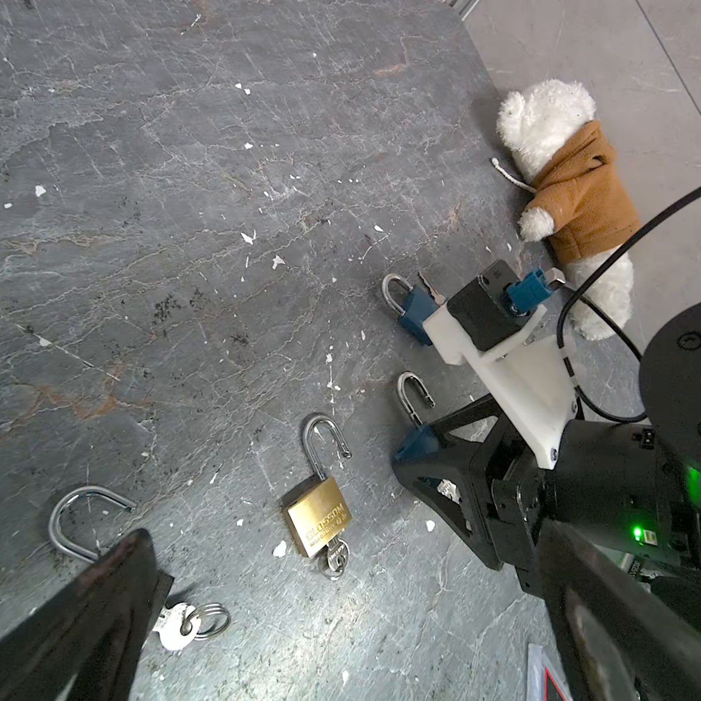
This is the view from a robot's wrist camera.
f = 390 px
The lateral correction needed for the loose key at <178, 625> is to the left.
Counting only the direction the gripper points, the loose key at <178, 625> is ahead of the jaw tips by 4.1 centimeters.
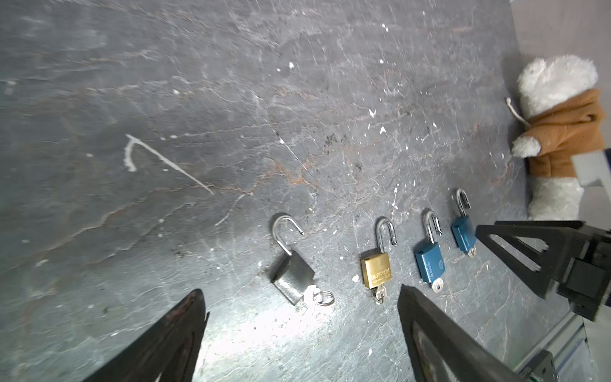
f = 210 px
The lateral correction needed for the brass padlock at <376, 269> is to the right.
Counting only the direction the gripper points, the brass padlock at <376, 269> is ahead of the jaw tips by 10.2 centimeters.
